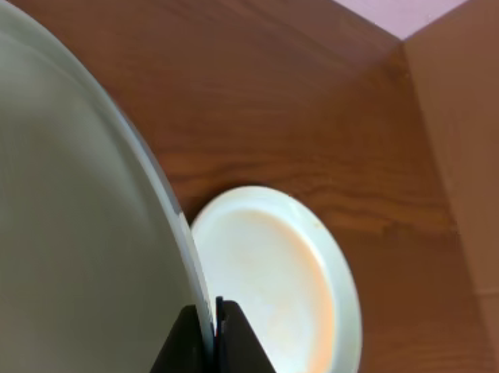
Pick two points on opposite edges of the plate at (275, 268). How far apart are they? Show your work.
Real size ≈ 18.8 cm
Opposite edges: (212, 200), (358, 368)
Apparent size = sqrt((358 - 212)^2 + (368 - 200)^2) = 223 px
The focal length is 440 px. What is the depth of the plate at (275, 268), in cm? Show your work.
Depth = focal length * real size / apparent size = 440 * 18.8 / 223 = 37.1 cm
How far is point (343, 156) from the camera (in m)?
0.51
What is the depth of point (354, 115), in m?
0.55
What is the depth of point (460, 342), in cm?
50.2
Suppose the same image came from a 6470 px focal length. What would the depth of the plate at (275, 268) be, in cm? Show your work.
Depth = focal length * real size / apparent size = 6470 * 18.8 / 223 = 545.5 cm
